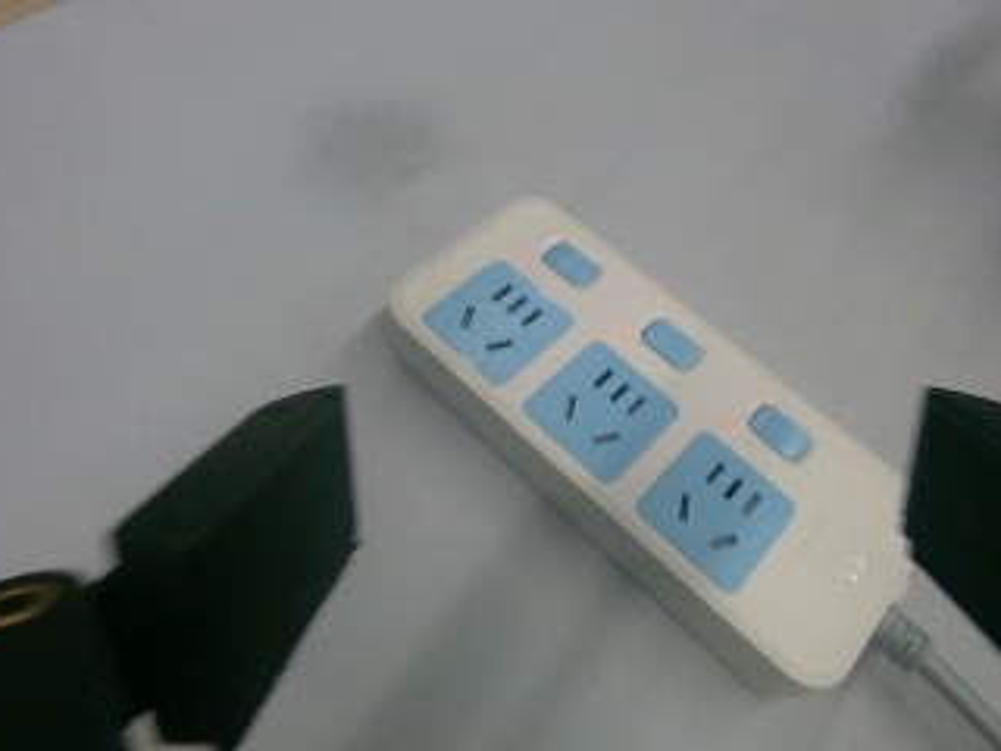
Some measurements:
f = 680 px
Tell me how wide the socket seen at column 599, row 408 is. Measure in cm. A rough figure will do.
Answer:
3
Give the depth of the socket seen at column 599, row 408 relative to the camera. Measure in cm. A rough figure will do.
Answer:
20
